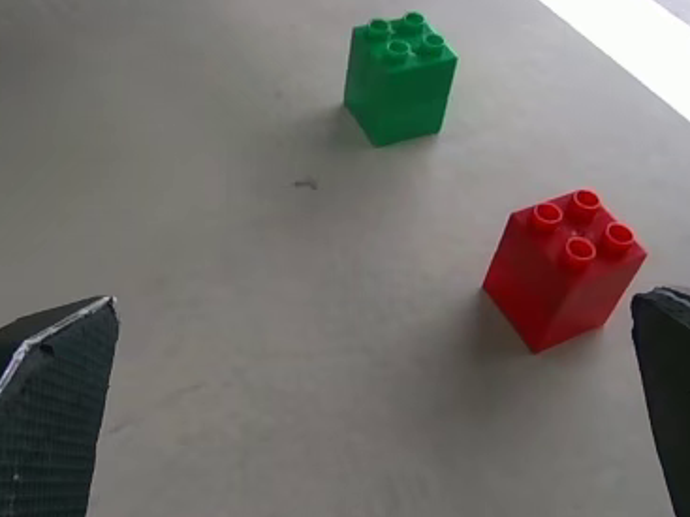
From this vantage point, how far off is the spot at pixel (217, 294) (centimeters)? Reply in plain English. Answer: The spot at pixel (217, 294) sits about 23.9 centimeters away.
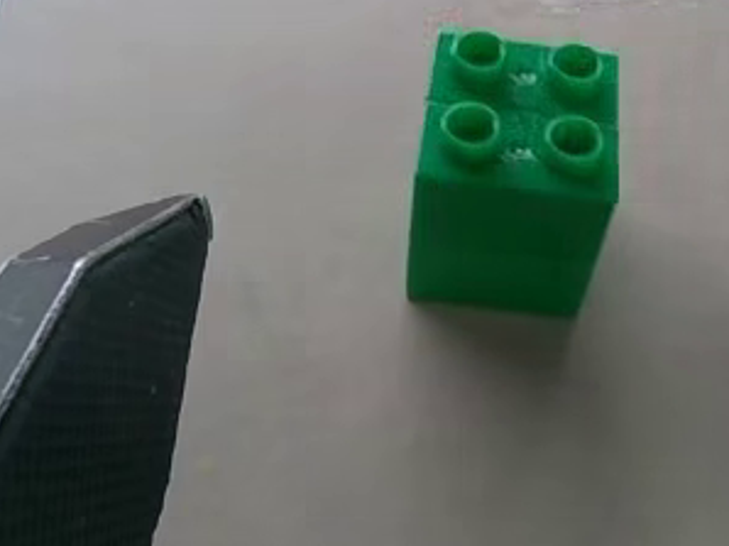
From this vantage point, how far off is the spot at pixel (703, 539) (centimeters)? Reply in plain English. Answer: The spot at pixel (703, 539) sits about 14.2 centimeters away.
